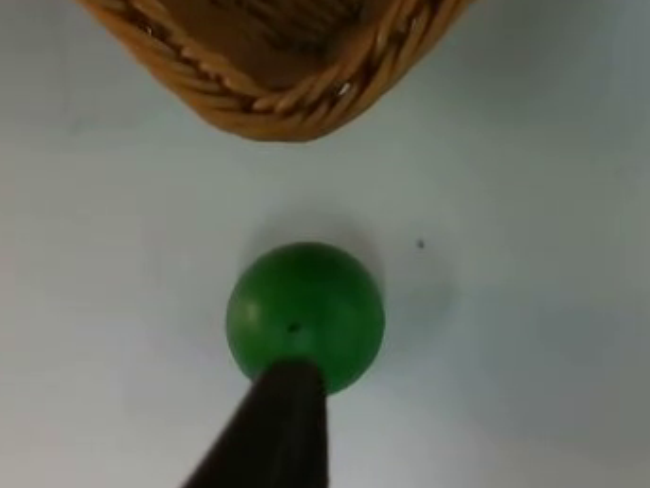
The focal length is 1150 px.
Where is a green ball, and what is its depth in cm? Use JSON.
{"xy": [303, 316], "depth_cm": 30.1}
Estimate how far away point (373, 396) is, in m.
0.337
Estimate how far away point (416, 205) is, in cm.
34.5
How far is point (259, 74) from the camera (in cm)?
29.7
